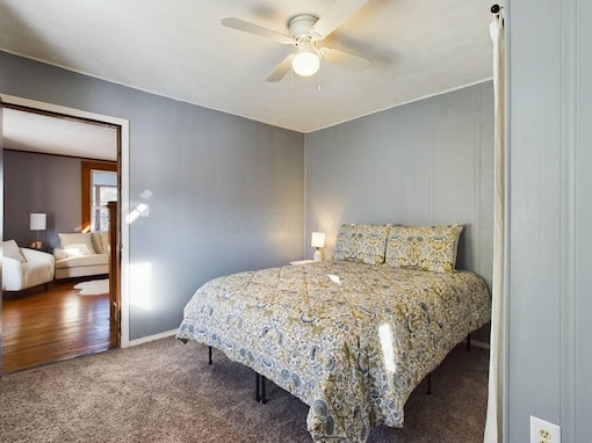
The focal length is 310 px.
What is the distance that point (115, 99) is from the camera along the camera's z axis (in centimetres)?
291

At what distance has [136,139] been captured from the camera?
303 centimetres

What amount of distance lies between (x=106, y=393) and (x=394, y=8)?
317cm

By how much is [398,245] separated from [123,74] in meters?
3.06

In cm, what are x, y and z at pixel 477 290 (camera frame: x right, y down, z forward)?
(161, 61, 270)

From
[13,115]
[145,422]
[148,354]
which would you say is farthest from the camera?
[13,115]

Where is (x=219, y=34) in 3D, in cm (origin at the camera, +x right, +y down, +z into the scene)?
(-53, -130, 213)

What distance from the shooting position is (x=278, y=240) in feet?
13.9

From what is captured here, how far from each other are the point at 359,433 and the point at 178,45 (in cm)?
273

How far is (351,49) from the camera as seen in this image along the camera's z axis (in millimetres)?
2365

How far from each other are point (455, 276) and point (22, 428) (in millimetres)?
3184

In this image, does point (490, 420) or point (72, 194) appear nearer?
point (490, 420)

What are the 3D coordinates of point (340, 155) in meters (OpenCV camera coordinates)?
(0.61, -0.89, 4.15)

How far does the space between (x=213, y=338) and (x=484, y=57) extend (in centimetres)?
306

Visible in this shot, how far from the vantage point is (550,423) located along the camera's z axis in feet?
3.56

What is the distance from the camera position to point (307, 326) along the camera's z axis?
166 centimetres

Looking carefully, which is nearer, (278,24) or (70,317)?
(278,24)

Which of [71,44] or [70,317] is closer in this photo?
[71,44]

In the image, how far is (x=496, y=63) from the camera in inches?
55.3

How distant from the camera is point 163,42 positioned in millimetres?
2241

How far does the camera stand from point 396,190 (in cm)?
356

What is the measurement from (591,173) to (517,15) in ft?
2.15

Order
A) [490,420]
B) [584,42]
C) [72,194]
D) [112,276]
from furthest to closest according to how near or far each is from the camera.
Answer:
[72,194] > [112,276] > [490,420] > [584,42]
